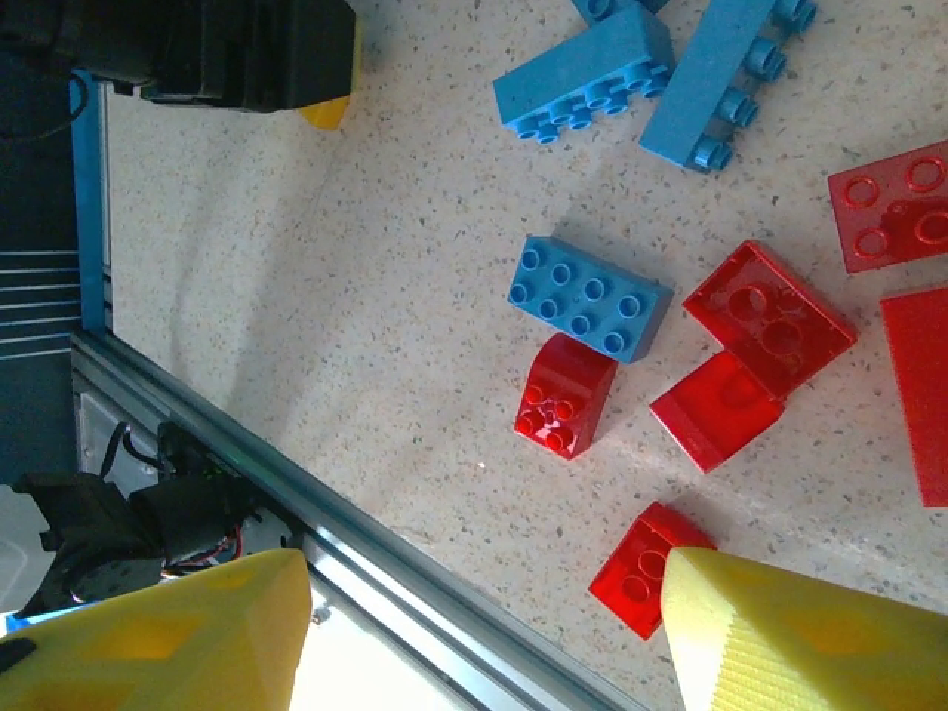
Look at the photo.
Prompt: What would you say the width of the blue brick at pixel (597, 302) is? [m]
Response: 0.03 m

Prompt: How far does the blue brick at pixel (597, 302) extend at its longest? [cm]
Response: 6 cm

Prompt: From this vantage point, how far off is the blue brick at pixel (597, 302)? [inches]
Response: 9 in

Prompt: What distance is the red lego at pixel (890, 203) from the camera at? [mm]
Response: 173 mm

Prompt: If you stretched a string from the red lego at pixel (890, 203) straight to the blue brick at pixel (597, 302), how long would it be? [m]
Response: 0.10 m

